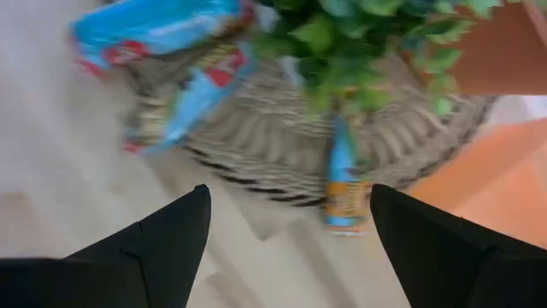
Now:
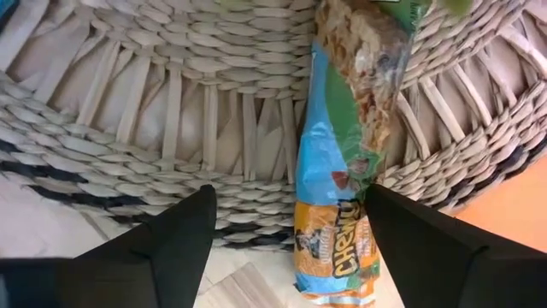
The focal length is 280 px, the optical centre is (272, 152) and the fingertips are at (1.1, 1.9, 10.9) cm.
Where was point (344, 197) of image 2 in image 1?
[350, 180]
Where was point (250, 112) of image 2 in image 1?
[306, 142]
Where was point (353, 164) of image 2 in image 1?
[355, 165]
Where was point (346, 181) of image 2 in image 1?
[351, 173]
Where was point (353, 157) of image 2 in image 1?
[355, 161]
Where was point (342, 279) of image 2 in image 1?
[347, 219]
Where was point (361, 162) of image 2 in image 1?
[358, 163]
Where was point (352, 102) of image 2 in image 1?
[354, 140]
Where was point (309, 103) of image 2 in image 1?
[335, 139]
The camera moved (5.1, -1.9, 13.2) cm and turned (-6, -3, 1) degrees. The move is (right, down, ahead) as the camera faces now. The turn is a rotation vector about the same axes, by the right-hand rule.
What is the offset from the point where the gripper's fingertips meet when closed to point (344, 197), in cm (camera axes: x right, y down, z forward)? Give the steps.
Same point in image 1: (350, 180)
Lens distortion: small
Corrected for the turn = (350, 180) rotated by (6, 3, -1) degrees = (366, 149)
Disparity in y = 149 - 197 = -48 px
Pixels from centre = 149 - 152 = -3 px
Depth = (focal length * move down - pixels from centre * move ahead) / disparity = (280 * (-1.9) - (-3) * 13.2) / (-48) = (-532 - (-39.6)) / (-48) = -492.4 / (-48) = 10.3 cm
Right of the camera = (x - centre x) * depth / focal length = (344 - 272) * 10.3 / 280 = 2.6 cm
Down from the camera = (y - centre y) * depth / focal length = (197 - 152) * 10.3 / 280 = 1.7 cm
From the fingertips = (right, down, depth) - fingertips = (2.6, 1.7, 10.3) - (1.1, 1.9, 10.9) = (1.5, -0.2, -0.6) cm
If I closed now, would that point be between the fingertips? yes
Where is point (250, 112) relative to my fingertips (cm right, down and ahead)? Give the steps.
Same point in image 1: (306, 142)
Lens distortion: small
Corrected for the turn = (306, 142) rotated by (6, 3, -1) degrees = (321, 111)
Disparity in x = 321 - 250 = 71 px
Pixels from centre = 321 - 272 = 49 px
Depth = (focal length * move right - pixels from centre * move ahead) / disparity = (280 * 5.1 - 49 * 13.2) / 71 = (1428 - 646.8) / 71 = 781.2 / 71 = 11.0 cm
Right of the camera = (x - centre x) * depth / focal length = (250 - 272) * 11.0 / 280 = -0.9 cm
Down from the camera = (y - centre y) * depth / focal length = (112 - 152) * 11.0 / 280 = -1.6 cm
From the fingertips = (right, down, depth) - fingertips = (-0.9, -1.6, 11.0) - (1.1, 1.9, 10.9) = (-2.0, -3.5, 0.1) cm
If I closed now, would that point be between the fingertips? no
